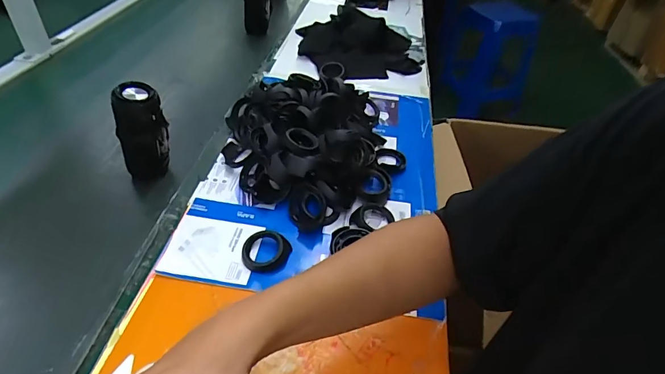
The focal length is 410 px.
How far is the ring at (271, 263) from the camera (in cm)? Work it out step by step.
Opposite edges: (241, 251), (292, 250)
Real size ~ 6.7 cm
Size in pixels = sqrt((292 - 241)**2 + (251 - 250)**2) = 51 px
Depth = focal length * real size / size in pixels = 410 * 6.7 / 51 = 53.9 cm
